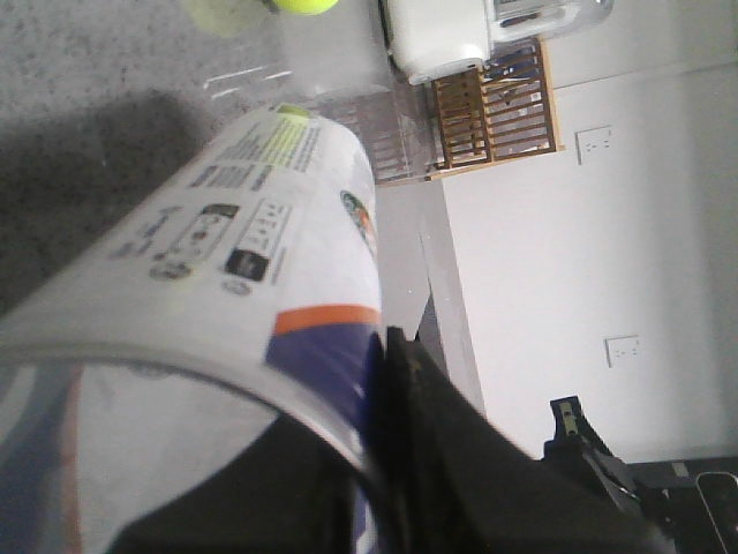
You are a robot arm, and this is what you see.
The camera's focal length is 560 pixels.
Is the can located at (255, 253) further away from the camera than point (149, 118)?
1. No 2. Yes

1.

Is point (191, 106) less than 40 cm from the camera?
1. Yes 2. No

1.

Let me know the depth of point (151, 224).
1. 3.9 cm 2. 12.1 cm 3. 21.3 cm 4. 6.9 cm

2.

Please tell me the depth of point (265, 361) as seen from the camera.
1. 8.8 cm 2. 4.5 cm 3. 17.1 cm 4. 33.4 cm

1.

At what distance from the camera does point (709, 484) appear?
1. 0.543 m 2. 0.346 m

2.

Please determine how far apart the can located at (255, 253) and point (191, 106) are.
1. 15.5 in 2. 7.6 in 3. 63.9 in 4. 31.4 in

2.

